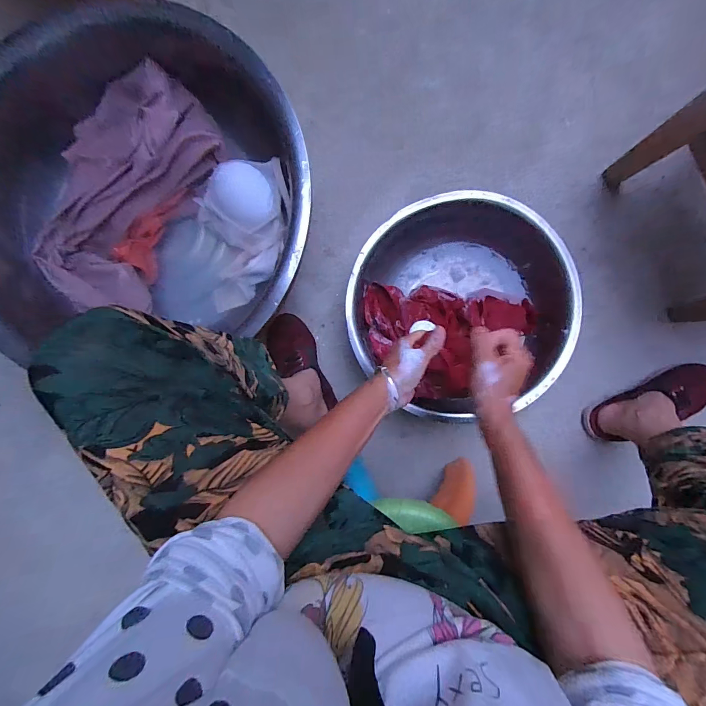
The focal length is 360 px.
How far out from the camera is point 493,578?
0.377 metres

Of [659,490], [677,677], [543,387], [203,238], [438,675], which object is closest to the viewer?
[438,675]

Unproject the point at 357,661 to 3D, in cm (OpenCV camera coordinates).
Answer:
(0.3, 18.5, 21.8)

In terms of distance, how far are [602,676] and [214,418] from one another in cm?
35.3

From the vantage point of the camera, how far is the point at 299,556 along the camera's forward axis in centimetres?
32.0

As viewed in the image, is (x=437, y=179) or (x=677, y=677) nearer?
(x=677, y=677)

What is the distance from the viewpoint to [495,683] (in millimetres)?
220

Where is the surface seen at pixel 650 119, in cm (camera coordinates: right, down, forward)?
(53.5, -42.1, 65.4)

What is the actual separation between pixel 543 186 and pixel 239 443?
677mm

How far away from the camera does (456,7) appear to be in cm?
65.5

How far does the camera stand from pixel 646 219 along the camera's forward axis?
653 mm

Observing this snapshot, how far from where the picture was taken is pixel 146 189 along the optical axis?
0.633 metres

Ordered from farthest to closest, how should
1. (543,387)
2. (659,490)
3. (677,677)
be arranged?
(543,387)
(659,490)
(677,677)

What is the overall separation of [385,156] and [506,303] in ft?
1.182

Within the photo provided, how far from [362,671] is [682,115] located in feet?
2.377

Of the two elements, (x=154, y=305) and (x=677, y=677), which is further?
(x=154, y=305)

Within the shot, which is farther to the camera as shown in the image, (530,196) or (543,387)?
(530,196)

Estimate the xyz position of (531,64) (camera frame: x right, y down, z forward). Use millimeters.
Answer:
(328, -529, 667)

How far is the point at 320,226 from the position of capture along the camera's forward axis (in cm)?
68.6

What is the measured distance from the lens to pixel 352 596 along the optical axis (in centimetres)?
27.4

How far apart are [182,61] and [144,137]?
0.444 feet

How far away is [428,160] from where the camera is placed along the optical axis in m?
0.697

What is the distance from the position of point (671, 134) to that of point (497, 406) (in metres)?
0.484
